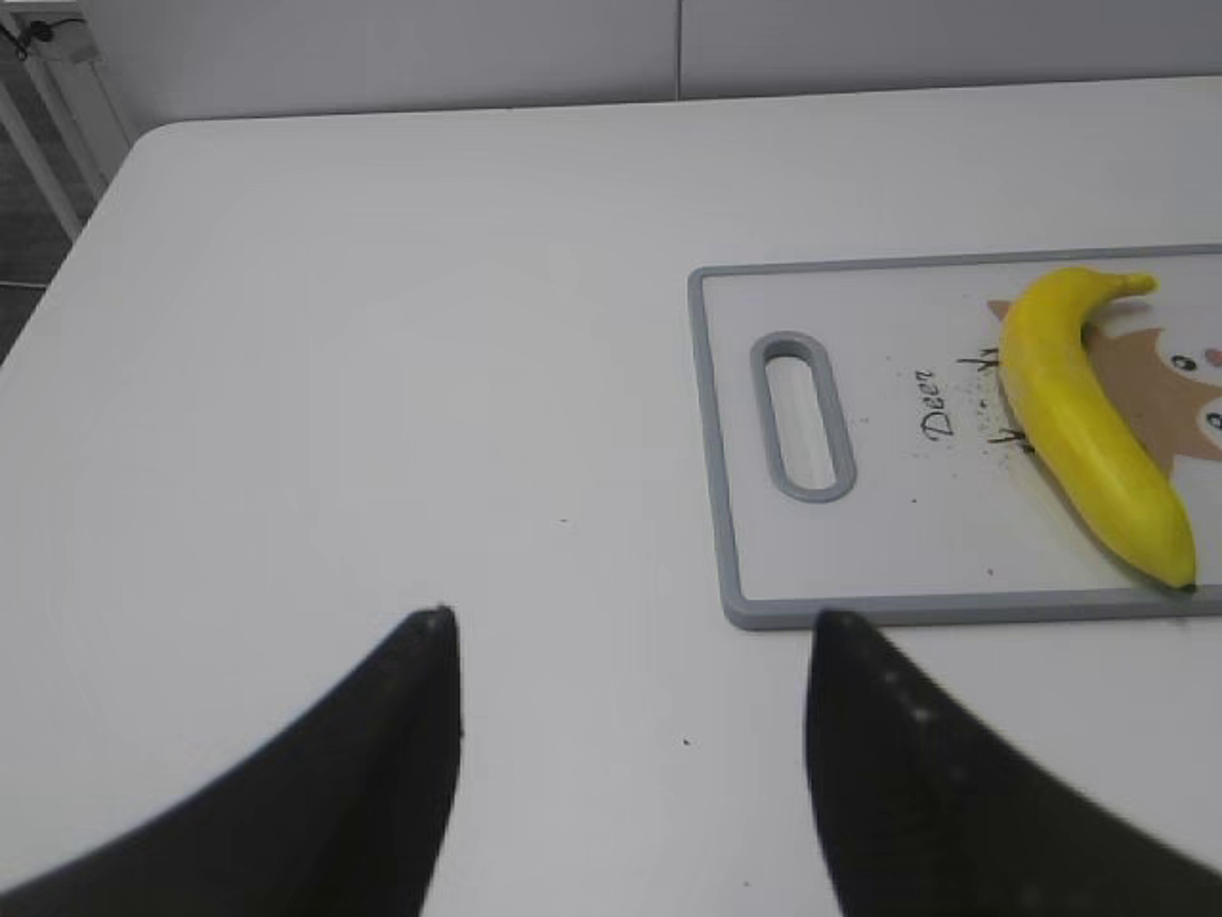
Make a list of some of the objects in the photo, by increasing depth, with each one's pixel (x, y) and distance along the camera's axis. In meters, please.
- white cutting board: [940, 520], 0.420 m
- yellow banana: [1049, 381], 0.427 m

